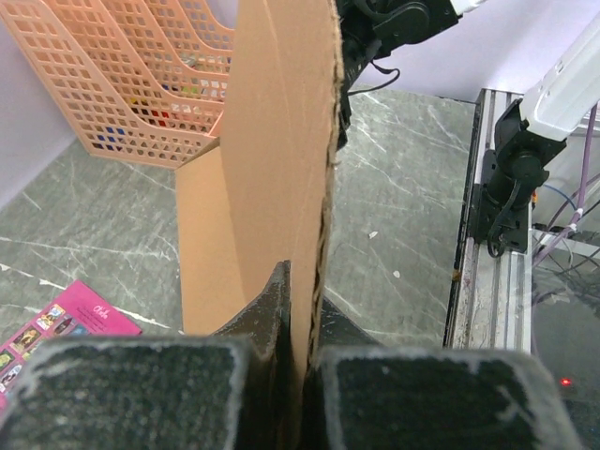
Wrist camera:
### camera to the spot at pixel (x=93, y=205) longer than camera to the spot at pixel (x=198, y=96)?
no

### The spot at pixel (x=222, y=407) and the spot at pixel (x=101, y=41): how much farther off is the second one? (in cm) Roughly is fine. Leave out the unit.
53

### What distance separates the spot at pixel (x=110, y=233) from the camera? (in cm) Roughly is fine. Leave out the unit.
56

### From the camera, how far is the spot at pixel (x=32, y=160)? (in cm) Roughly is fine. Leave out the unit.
64

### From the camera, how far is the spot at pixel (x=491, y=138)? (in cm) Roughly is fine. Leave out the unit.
66

